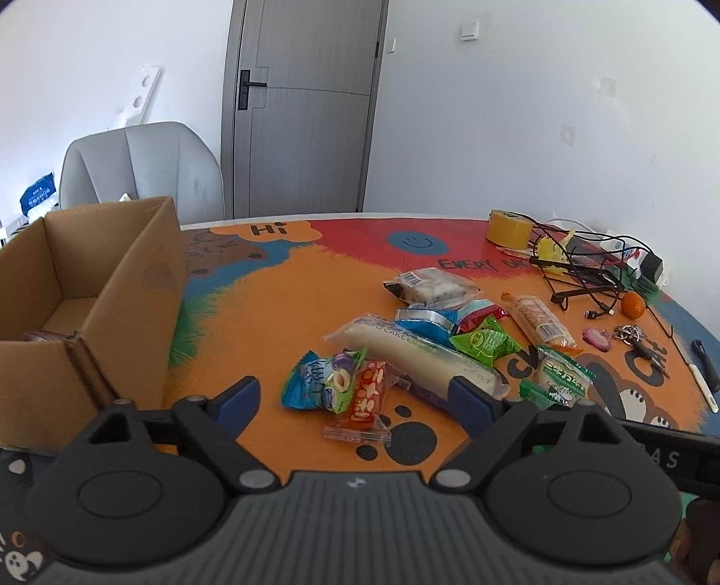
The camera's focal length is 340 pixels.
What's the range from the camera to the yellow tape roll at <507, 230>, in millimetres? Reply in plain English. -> I'd estimate 508 mm.
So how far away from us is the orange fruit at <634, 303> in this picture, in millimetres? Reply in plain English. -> It's about 360 mm away.
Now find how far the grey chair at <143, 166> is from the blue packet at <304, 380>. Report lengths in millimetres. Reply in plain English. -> approx 832 mm
